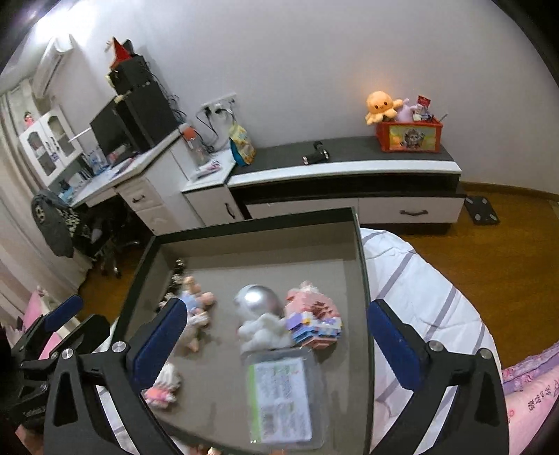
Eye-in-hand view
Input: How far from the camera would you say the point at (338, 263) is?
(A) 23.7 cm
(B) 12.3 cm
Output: A
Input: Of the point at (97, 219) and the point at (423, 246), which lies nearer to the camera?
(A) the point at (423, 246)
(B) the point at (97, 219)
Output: A
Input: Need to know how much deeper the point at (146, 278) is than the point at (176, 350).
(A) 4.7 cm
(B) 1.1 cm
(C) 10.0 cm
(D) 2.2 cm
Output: A
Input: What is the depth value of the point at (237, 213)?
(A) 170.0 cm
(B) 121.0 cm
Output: B
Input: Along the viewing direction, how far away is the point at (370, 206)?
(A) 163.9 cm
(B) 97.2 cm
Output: B
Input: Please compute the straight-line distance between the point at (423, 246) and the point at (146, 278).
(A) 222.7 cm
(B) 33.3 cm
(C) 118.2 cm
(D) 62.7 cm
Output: C
